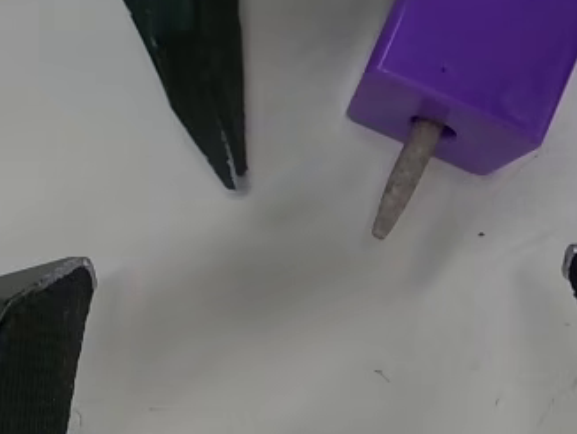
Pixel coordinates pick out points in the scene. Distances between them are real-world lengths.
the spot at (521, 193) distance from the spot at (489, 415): 0.041 m
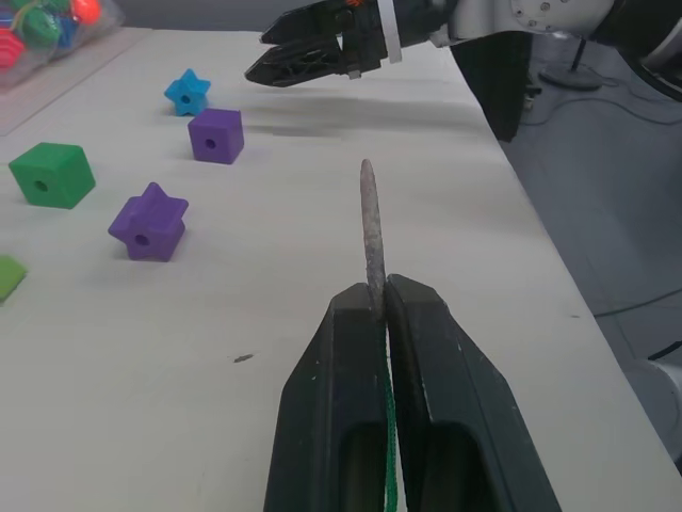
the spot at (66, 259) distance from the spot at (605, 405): 0.269 m
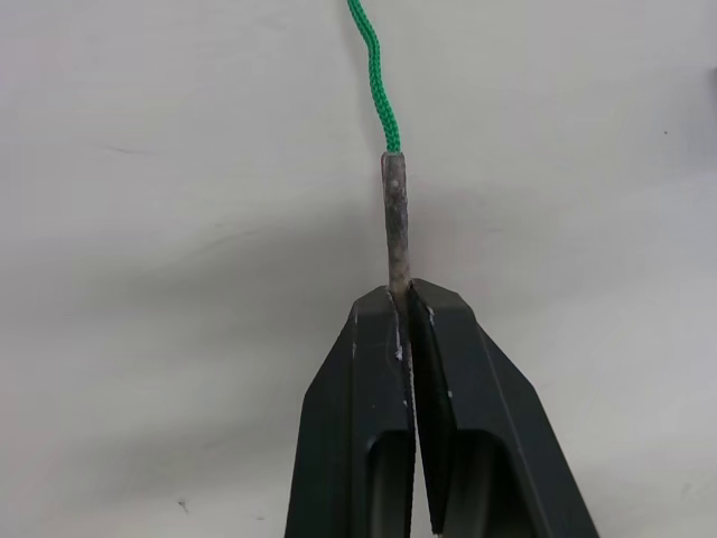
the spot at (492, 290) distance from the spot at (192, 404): 0.074 m
